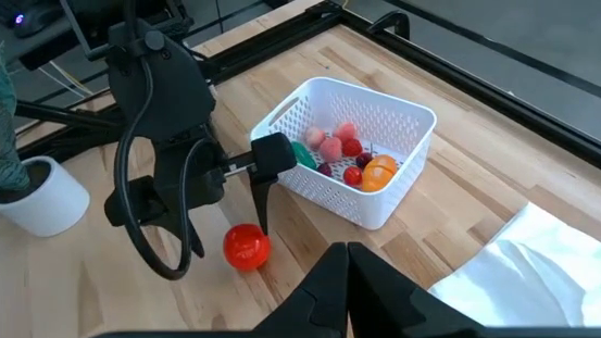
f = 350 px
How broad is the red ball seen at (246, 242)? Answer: 0.052 m.
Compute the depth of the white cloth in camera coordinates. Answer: 0.323 m.
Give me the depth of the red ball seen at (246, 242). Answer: 0.400 m.
